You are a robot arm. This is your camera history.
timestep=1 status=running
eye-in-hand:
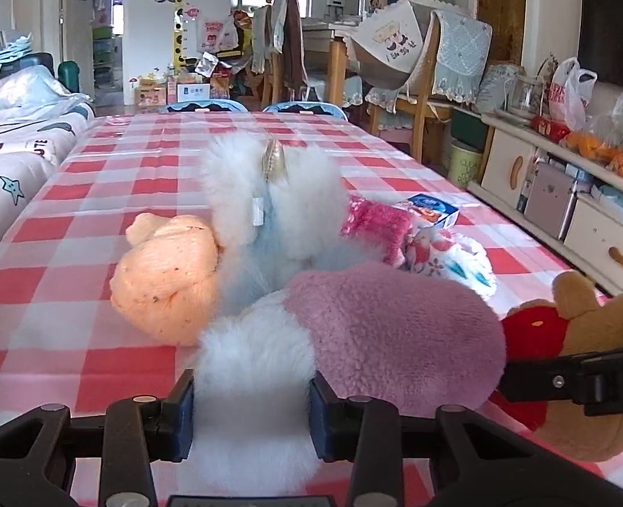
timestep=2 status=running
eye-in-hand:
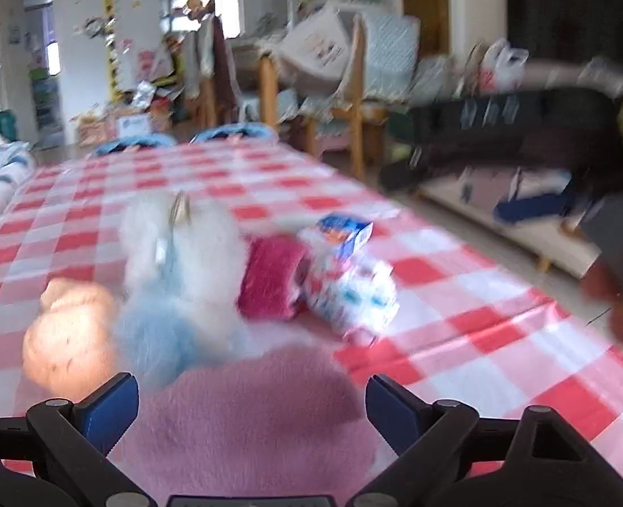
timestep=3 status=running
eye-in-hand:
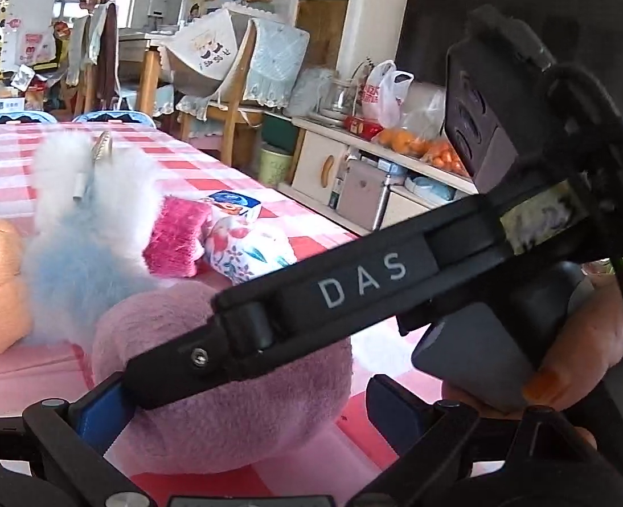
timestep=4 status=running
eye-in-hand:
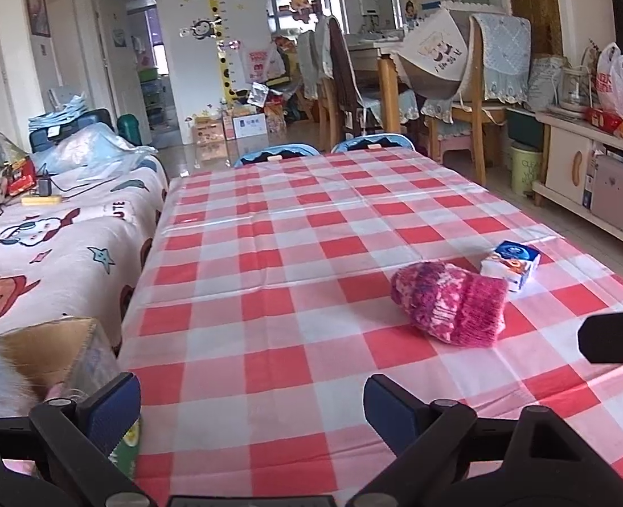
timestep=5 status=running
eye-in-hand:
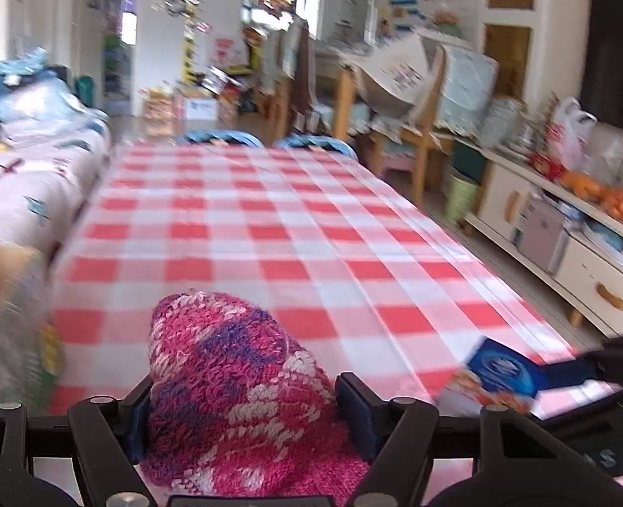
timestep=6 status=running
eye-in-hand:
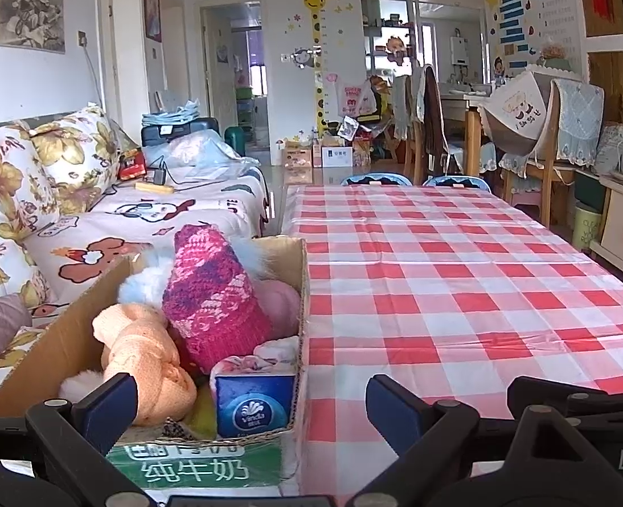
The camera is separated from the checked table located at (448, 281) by 0.59m.
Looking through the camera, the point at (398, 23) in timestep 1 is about 1.69m away.
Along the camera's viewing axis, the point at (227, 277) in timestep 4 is 0.50m out.
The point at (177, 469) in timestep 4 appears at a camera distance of 0.25m.
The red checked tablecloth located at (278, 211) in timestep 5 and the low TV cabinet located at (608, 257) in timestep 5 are 1.17m apart.
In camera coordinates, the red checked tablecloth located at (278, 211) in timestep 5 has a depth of 0.66m.
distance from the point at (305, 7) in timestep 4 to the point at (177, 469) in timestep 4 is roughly 5.20m
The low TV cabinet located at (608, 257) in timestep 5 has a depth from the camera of 1.17m.
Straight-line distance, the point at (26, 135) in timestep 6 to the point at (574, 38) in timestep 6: 2.83m.
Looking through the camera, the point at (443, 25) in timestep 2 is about 1.82m away.
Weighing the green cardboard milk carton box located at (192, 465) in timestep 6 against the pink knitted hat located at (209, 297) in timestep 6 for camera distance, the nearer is the green cardboard milk carton box.
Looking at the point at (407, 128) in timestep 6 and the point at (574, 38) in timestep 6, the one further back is the point at (407, 128) in timestep 6.
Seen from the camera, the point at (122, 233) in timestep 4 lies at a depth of 1.02m.
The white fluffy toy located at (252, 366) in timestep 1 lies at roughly 0.12m from the camera.
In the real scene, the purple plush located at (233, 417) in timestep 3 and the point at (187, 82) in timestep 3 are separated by 2.18m, point to point.
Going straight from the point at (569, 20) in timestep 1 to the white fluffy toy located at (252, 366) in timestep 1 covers 1.95m.
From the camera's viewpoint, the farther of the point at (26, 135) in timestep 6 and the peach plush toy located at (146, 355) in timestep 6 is the point at (26, 135) in timestep 6.
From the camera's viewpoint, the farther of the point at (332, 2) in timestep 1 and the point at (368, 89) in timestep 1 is the point at (332, 2) in timestep 1.
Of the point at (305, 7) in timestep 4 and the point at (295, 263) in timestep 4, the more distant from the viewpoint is the point at (305, 7) in timestep 4.
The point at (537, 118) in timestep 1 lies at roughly 1.39m from the camera.
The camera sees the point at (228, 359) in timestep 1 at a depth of 0.12m.
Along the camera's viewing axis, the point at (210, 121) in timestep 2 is 2.56m out.
